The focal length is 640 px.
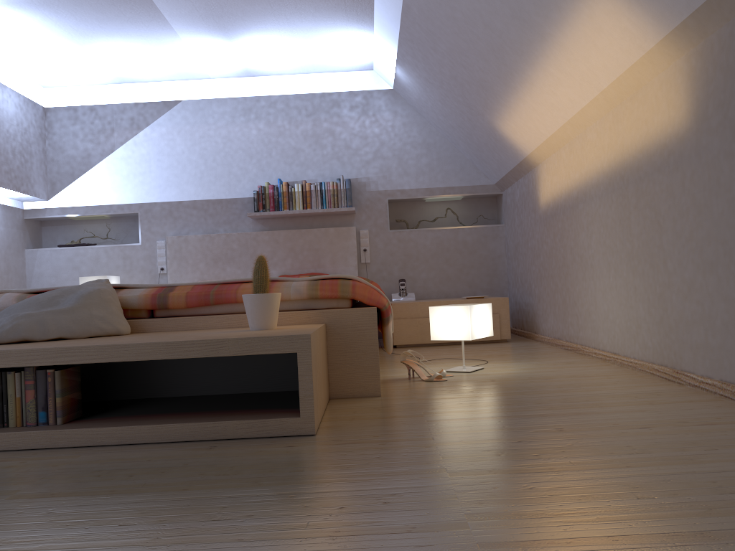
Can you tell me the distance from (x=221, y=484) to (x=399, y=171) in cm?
443

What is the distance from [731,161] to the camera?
2094 millimetres

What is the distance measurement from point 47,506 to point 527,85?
311cm

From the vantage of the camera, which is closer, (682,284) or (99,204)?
(682,284)

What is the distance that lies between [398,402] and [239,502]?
1.14 m

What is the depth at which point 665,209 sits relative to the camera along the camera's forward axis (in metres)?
2.58

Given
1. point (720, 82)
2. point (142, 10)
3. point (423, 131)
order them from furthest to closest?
point (423, 131)
point (142, 10)
point (720, 82)

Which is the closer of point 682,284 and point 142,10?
point 682,284

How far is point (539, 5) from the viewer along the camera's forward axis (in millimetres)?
2825

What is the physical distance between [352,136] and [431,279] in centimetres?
144

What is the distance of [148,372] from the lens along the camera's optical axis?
2.47 metres

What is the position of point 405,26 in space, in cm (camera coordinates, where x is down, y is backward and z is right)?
(-166, -424, 26)

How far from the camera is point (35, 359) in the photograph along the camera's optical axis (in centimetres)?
193

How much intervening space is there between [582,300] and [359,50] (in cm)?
281

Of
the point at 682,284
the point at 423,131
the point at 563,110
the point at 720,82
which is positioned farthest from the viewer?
the point at 423,131

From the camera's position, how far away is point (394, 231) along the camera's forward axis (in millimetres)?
5607

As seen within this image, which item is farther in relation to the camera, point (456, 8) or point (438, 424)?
point (456, 8)

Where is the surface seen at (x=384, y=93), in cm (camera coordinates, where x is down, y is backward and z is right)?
(-161, -564, 15)

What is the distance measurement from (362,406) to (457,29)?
7.77 ft

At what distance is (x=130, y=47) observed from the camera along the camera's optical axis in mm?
4868

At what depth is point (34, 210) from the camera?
5.63 m

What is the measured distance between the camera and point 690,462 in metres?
1.44

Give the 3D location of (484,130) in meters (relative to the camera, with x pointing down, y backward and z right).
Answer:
(-1.07, -4.69, 0.86)
